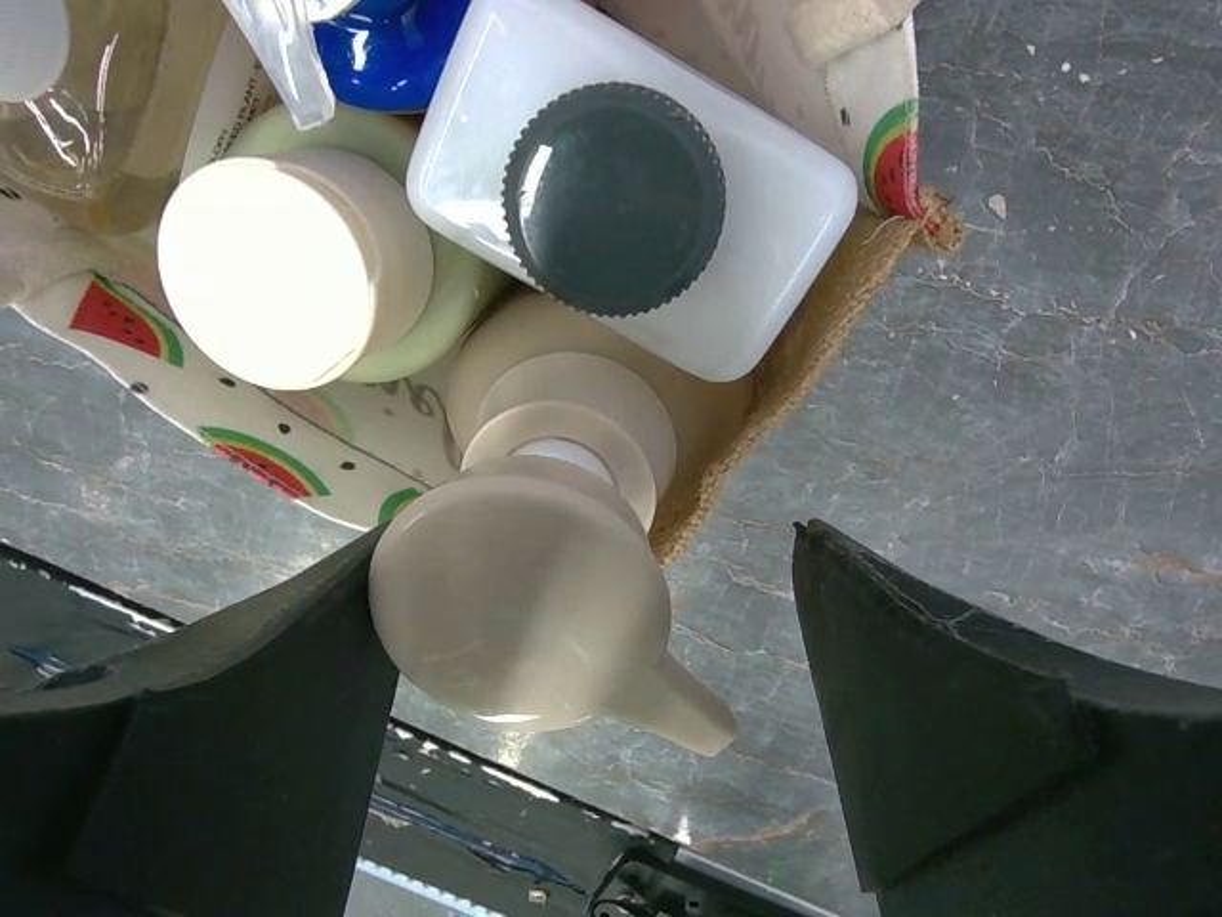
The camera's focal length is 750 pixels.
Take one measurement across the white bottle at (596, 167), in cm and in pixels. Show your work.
Physical size ≈ 7.3 cm
Opposite edges: (441, 77), (805, 290)
Apparent size = sqrt((805 - 441)^2 + (290 - 77)^2) = 422 px
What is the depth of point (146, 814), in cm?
6.3
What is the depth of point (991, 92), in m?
0.26
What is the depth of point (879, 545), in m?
0.33
